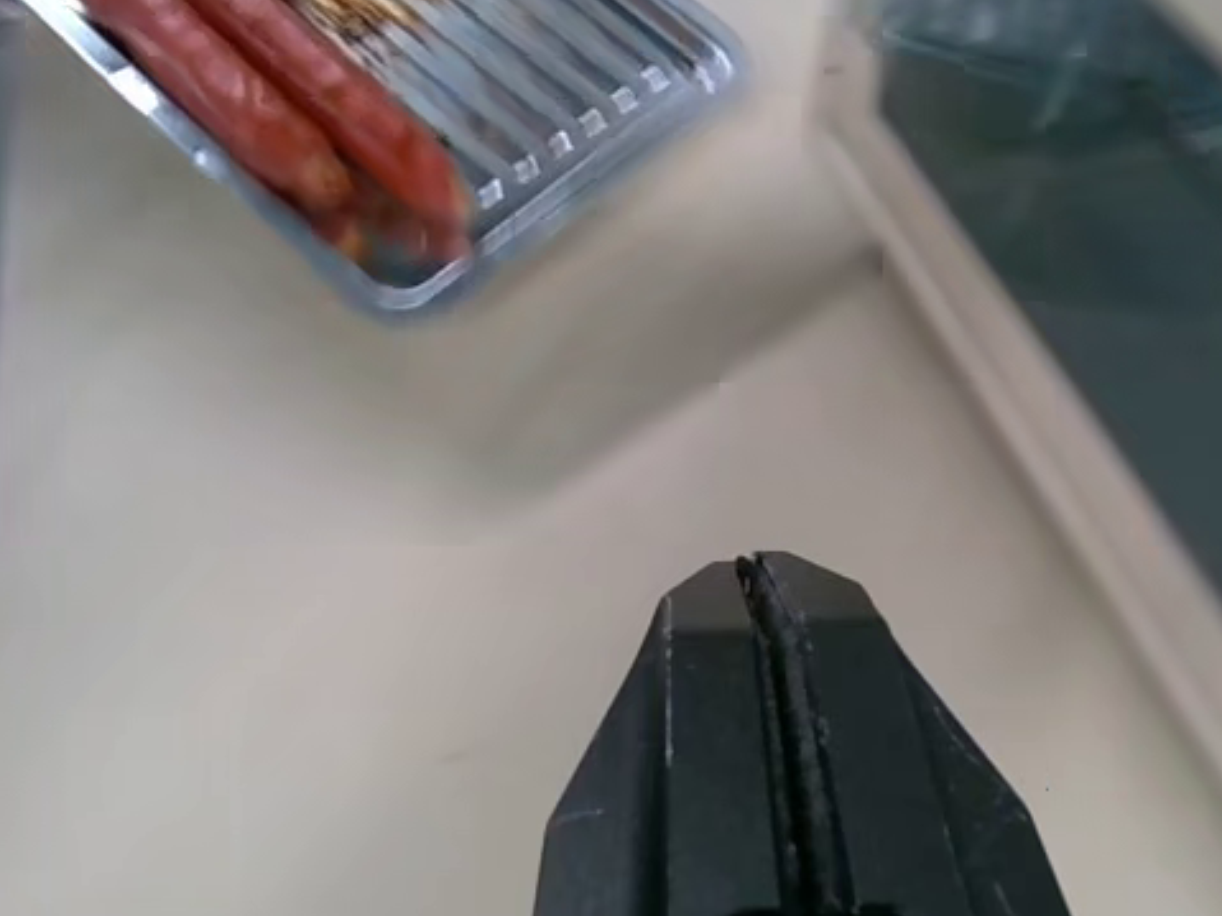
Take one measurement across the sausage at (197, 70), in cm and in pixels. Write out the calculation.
True span ≈ 2.1 cm
Edges: (171, 98), (226, 41)
Span in pixels = √((226 - 171)² + (98 - 41)²) = 79 px
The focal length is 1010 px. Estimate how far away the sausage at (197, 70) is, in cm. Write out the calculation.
Depth = focal length × true span / span in pixels = 1010 × 2.1 / 79 = 26.8 cm
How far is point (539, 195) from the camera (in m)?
0.27
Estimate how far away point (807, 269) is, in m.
0.28
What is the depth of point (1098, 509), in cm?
20.5
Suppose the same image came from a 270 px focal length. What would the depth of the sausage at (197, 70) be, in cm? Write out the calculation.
Depth = focal length × true span / span in pixels = 270 × 2.1 / 79 = 7.2 cm
